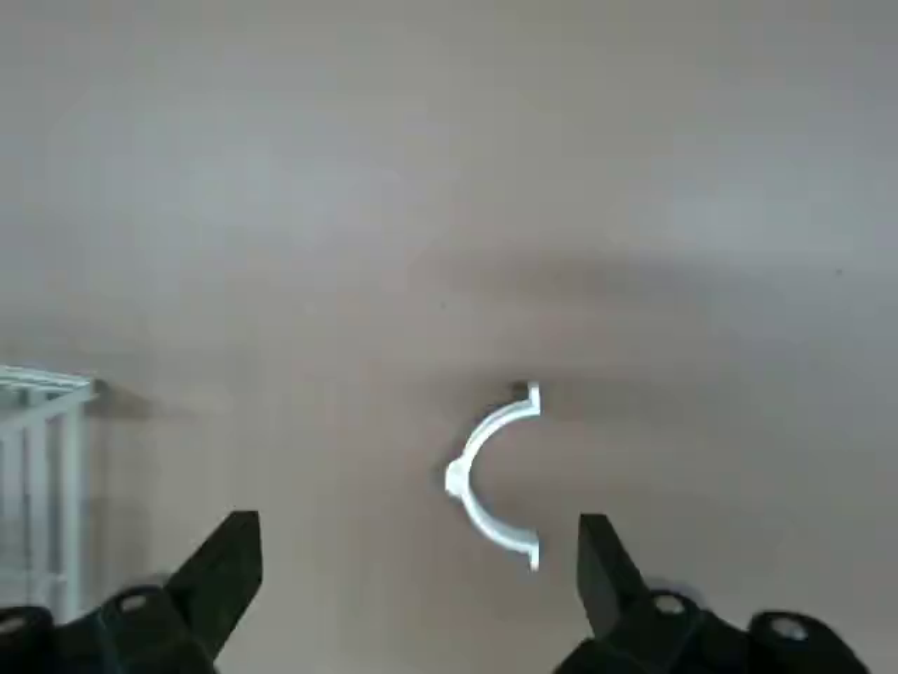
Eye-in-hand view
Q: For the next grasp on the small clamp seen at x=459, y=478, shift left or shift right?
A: right
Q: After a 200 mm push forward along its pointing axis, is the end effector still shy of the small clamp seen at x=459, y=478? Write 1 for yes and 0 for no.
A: 1
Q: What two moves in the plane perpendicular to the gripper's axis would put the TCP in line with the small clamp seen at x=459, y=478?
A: right by 10 mm, down by 87 mm
